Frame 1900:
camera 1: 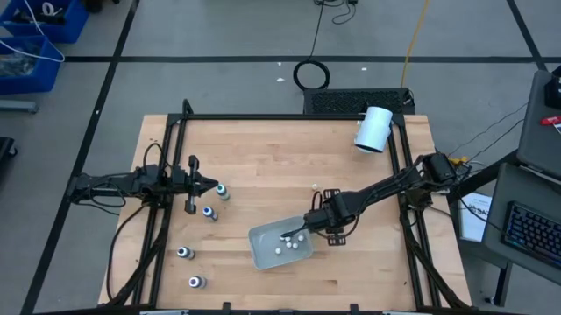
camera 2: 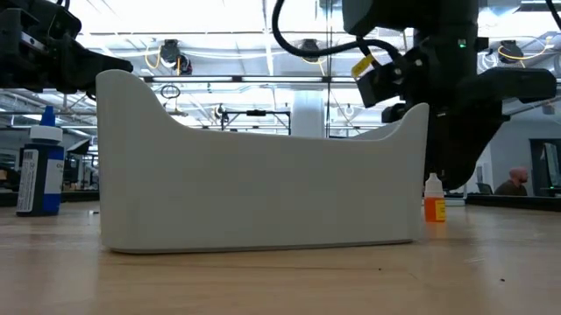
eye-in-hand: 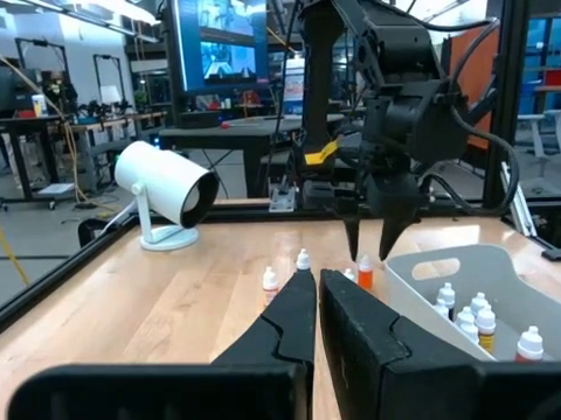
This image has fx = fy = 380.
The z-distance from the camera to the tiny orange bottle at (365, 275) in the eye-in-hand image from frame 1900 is nineteen inches.
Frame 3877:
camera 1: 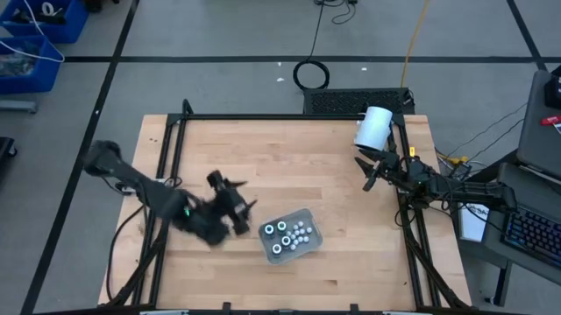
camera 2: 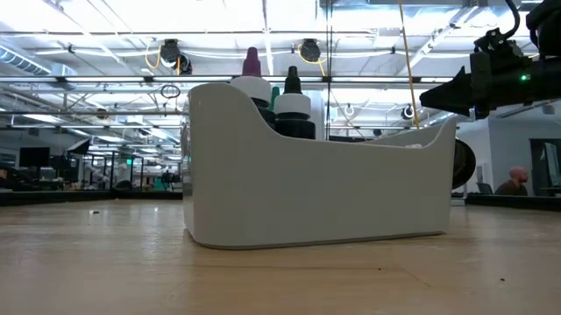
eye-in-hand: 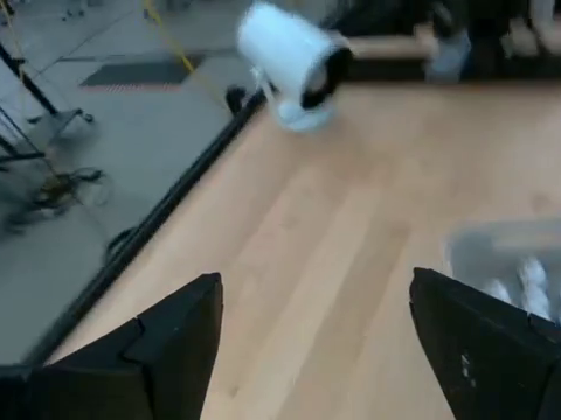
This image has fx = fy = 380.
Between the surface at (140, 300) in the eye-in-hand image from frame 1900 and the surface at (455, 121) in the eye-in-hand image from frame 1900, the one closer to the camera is the surface at (455, 121) in the eye-in-hand image from frame 1900.
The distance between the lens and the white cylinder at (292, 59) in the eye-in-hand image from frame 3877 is twenty inches.
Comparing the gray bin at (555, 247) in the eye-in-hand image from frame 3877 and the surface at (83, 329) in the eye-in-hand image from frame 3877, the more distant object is the surface at (83, 329) in the eye-in-hand image from frame 3877.
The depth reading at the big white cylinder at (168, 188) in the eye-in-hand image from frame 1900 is twenty-three inches.
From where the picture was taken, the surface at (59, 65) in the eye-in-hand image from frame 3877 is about one hundred forty-six inches away.
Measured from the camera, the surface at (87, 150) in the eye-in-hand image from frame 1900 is one hundred thirty-eight inches away.
